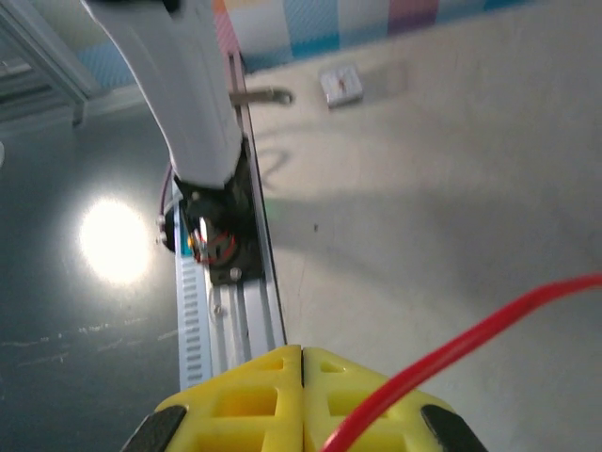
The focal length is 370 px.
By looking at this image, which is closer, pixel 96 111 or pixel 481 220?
pixel 481 220

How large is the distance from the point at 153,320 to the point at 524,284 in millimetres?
448

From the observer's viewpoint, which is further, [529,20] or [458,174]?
[529,20]

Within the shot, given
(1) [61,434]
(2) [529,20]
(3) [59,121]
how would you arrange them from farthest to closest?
(3) [59,121]
(2) [529,20]
(1) [61,434]

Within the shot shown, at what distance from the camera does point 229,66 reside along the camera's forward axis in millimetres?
635

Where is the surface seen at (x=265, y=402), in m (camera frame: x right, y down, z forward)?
(-0.006, 0.034, 0.072)

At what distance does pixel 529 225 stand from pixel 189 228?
43.1 centimetres

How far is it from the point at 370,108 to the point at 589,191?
0.30m

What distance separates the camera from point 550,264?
1.390 feet

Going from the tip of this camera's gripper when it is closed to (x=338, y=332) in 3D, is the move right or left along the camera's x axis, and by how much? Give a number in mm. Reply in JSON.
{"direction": "right", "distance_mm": 47}

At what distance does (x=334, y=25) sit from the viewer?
0.63 metres

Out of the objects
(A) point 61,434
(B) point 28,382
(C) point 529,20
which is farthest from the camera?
(C) point 529,20

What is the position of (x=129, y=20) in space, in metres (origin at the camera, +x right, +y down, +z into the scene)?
(-0.090, -0.111, 0.196)

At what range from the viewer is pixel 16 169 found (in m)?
0.61

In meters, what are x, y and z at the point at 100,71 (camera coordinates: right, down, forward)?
(-0.334, -0.266, 0.623)

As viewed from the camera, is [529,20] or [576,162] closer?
[576,162]

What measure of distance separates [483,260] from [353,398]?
422mm

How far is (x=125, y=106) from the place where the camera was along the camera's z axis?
0.63 meters

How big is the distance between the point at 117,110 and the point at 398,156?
1.566 ft

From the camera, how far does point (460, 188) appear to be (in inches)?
18.85

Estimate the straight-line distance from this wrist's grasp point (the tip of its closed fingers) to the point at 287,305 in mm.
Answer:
363

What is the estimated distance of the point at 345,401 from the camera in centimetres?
7.2

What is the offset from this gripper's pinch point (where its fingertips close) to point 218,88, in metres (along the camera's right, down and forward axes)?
(-0.061, -0.140, 0.188)

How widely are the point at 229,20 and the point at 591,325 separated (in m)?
0.64

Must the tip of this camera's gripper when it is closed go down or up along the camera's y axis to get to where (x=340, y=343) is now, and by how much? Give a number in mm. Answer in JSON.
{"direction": "down", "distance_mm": 98}

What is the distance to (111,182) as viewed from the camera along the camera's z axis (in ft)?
1.87

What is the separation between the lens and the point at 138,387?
0.44 m
